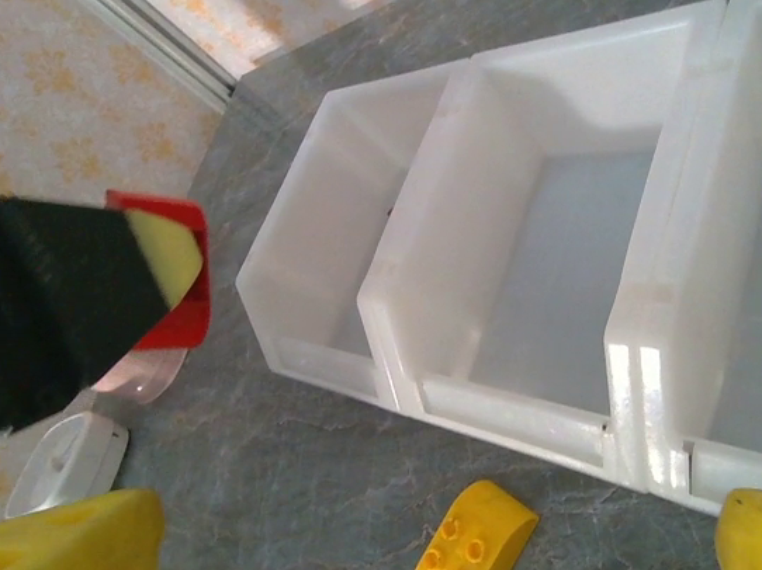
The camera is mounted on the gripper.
tool tip to the yellow lego located at (464, 567) along axis: 9 cm.
the yellow lego located at (464, 567) offset above or below gripper aim (wrist camera): 13 cm down.
the yellow lego located at (464, 567) left/right of gripper: Right.
